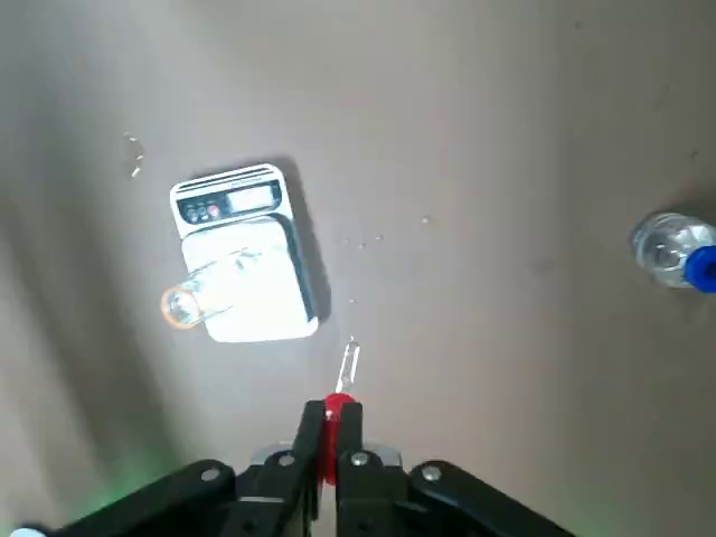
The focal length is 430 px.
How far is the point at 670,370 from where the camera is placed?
450mm

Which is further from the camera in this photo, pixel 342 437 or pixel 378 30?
pixel 378 30

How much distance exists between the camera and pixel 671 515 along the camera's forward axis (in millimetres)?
497

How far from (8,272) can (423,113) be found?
0.64m

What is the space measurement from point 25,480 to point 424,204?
876 mm

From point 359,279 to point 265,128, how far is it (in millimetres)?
200

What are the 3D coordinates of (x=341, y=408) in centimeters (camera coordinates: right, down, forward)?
(-0.6, 4.5, 13.9)

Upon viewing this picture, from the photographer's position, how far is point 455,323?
49.3 cm

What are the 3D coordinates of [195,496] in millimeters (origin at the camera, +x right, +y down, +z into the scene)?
(-36, 50, 95)

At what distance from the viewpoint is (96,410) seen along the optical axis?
2.240 feet

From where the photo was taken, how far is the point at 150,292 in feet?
1.93

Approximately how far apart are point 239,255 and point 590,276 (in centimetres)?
37.9

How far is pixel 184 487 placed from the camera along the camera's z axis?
0.10 metres

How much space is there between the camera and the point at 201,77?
0.48 metres

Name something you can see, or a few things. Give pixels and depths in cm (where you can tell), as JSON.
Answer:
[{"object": "red-topped dropper", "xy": [350, 363], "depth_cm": 54.2}, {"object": "glass bottle", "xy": [200, 298]}, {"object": "scale", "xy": [264, 319], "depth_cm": 51.7}]

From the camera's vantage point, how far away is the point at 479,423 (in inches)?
20.60

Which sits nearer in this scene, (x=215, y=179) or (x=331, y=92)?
(x=331, y=92)

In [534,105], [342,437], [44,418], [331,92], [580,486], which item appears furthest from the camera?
[44,418]
